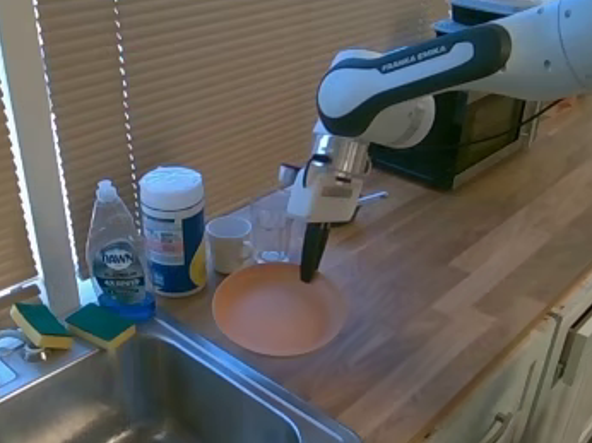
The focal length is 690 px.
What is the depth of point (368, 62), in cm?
85.2
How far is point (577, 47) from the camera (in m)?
0.72
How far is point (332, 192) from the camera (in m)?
1.02
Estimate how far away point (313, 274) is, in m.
1.06
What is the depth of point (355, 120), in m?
0.86
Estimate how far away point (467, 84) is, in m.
0.78
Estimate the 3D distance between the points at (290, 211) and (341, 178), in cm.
10.5
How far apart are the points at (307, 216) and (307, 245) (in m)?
0.10
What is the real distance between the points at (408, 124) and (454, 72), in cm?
13.8
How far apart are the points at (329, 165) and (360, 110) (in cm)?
15.2
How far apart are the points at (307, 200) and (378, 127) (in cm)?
14.1
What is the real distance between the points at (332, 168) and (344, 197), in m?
0.08
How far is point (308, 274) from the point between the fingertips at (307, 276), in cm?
1.1
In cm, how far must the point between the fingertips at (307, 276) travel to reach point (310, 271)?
1.6
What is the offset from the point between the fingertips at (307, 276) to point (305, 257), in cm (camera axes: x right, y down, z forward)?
-0.4, -2.9, -1.4
